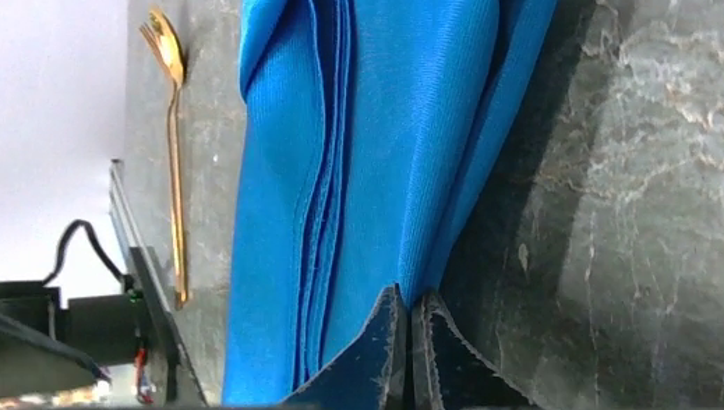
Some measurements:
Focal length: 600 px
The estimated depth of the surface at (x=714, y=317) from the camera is 9.7 cm.
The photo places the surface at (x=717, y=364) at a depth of 9.6 cm.
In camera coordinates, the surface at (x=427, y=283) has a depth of 14.0 cm.
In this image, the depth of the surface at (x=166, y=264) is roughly 51.3 cm.
